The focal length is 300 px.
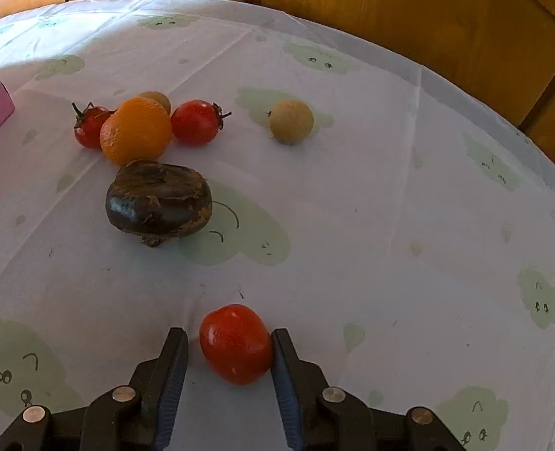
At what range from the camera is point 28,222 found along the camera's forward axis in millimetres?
123

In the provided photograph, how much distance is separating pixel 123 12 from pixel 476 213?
0.422 metres

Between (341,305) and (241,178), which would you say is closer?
(341,305)

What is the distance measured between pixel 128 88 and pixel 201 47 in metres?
0.081

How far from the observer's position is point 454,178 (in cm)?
19.7

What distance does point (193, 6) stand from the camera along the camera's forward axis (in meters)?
0.284

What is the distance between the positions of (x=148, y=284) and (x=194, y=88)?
5.68 inches

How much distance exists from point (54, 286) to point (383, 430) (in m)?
0.145

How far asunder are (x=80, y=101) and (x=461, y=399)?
308mm

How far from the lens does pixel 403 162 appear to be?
7.52 inches

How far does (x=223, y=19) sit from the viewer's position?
0.871 feet

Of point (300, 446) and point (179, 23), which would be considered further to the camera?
point (179, 23)

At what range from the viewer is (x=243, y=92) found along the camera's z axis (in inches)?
7.86

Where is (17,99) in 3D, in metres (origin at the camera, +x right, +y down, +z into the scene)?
(-0.216, -0.120, 0.173)

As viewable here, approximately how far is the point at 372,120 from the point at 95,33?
0.295 meters

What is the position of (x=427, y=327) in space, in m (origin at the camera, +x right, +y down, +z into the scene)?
(0.079, 0.049, 0.136)

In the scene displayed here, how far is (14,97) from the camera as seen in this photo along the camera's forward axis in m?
0.174

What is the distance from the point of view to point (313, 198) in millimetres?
161

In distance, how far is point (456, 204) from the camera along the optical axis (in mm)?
183

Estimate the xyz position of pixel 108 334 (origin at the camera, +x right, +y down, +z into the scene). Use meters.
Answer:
(-0.071, 0.045, 0.107)

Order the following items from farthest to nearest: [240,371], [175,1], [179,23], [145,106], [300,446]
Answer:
[175,1], [179,23], [145,106], [240,371], [300,446]

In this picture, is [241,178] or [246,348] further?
[241,178]

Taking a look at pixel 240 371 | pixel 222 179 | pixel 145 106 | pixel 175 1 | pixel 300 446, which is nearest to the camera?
pixel 300 446
